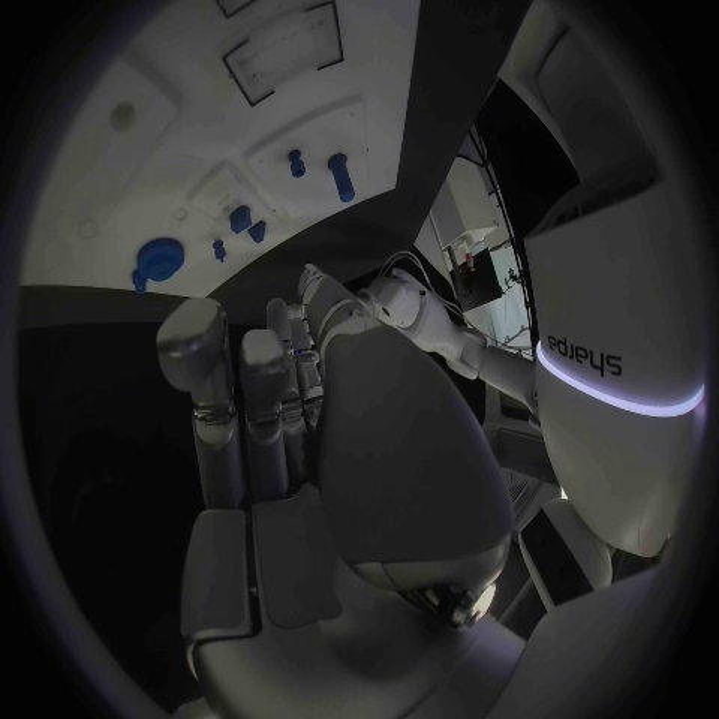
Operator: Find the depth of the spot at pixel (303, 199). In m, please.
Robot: 0.22
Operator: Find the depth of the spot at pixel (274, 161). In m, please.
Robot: 0.15
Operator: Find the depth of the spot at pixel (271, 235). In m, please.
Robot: 0.27
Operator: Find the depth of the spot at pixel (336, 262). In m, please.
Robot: 0.49
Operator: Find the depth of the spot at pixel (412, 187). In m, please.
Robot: 0.28
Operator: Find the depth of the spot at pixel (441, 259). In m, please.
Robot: 1.43
